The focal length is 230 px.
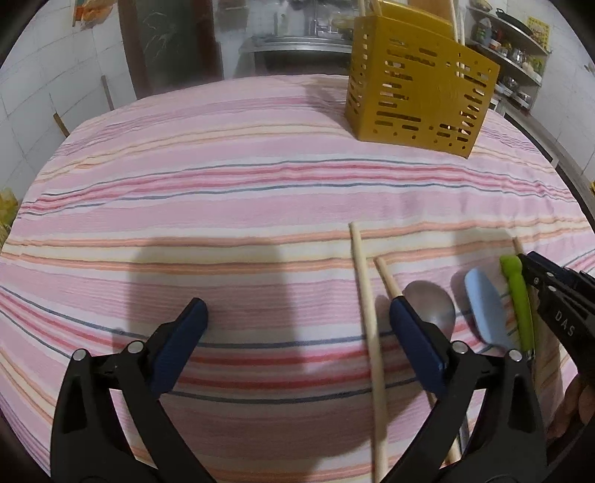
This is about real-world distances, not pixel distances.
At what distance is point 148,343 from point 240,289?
0.197ft

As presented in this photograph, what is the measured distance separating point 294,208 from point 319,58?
3.242ft

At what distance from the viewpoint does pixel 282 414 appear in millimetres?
81

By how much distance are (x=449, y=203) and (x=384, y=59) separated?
0.135 m

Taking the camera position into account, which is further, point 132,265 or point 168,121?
point 168,121

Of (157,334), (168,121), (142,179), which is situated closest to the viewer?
(157,334)

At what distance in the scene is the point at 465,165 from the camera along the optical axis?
0.195 meters

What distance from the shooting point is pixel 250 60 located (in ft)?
2.322

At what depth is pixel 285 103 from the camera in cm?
25.2

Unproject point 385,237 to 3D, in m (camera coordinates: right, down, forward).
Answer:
(0.056, 0.000, 0.140)

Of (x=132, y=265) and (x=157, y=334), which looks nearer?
(x=157, y=334)

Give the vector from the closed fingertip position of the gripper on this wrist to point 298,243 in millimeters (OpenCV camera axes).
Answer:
(1, -31, 6)

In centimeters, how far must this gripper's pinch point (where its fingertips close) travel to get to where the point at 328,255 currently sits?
3.0

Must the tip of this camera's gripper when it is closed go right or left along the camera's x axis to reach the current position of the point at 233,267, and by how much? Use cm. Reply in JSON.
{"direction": "left", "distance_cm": 3.6}

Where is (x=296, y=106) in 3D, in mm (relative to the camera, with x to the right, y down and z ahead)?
(-1, -158, 246)

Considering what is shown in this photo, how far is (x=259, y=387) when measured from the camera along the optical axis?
3.51 inches

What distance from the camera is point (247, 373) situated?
0.306ft

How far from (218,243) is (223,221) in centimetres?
1.7

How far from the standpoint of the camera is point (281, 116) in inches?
8.96

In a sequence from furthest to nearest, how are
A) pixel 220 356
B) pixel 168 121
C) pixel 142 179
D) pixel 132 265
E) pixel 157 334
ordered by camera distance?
pixel 168 121, pixel 142 179, pixel 132 265, pixel 220 356, pixel 157 334

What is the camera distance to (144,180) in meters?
0.168

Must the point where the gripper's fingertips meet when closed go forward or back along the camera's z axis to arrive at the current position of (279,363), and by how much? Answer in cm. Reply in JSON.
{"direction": "back", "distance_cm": 3.4}

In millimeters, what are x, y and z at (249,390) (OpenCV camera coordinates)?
(-23, 72, 88)

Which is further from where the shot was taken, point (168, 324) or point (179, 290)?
point (179, 290)

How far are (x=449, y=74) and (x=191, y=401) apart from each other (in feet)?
1.016

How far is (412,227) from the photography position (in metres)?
0.144
